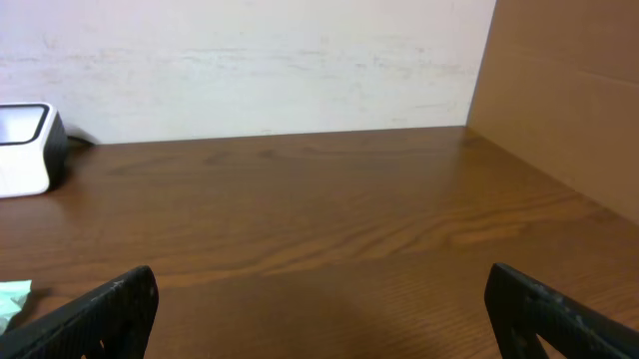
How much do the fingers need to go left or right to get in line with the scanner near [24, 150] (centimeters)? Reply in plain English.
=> To be in line with the scanner near [24, 150], the fingertips should slide 34.4 cm left.
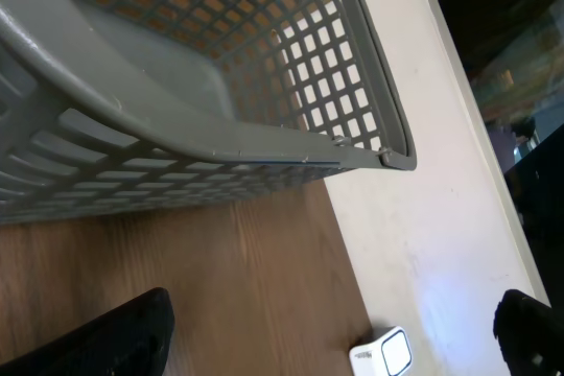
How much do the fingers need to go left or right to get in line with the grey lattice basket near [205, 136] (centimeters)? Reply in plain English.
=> To be in line with the grey lattice basket near [205, 136], the fingertips should slide 3.9 cm left.
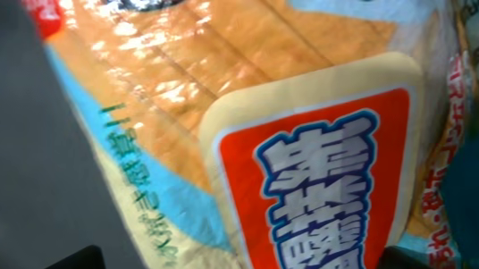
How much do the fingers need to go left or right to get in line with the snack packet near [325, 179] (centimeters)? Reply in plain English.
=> To be in line with the snack packet near [325, 179], the fingertips should slide 2.2 cm right.
